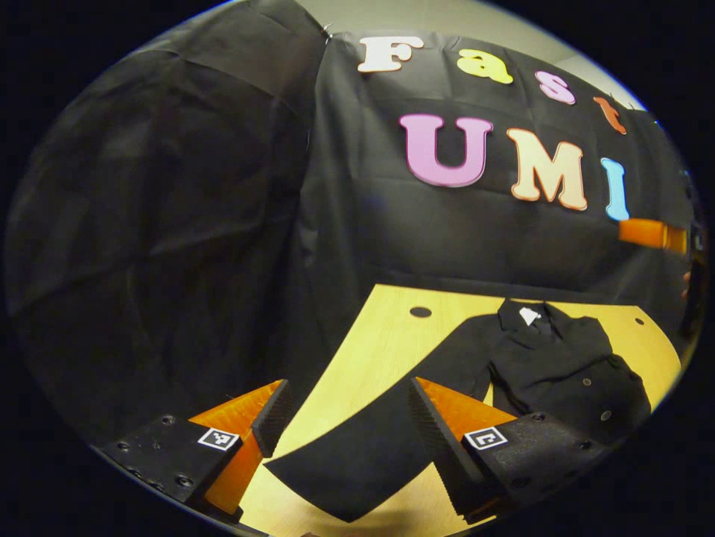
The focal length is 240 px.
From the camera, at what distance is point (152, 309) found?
23.6cm

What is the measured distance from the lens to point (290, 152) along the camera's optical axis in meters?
0.588

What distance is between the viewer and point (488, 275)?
2.465 feet

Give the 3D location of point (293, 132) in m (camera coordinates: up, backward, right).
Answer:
(0.462, -0.578, -0.187)

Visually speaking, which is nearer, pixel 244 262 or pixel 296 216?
pixel 244 262

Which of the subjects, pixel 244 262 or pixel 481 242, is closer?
pixel 244 262

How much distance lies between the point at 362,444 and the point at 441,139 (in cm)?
86.1

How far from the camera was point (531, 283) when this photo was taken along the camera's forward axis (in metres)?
0.710

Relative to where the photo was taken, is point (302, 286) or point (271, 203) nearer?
point (271, 203)

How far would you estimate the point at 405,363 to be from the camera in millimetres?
349

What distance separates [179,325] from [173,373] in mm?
95

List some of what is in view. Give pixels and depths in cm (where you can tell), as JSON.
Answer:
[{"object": "light wooden table", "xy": [382, 350], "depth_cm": 38.3}, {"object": "black garment", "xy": [568, 365]}]

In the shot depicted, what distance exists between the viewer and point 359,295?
925mm

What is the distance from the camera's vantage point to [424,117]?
0.608 meters

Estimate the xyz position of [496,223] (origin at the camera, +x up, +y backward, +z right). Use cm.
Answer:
(16.8, -66.3, 45.4)

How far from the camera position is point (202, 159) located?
0.960 ft

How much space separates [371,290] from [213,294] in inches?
24.10

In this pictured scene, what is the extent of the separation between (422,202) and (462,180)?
15.7 cm
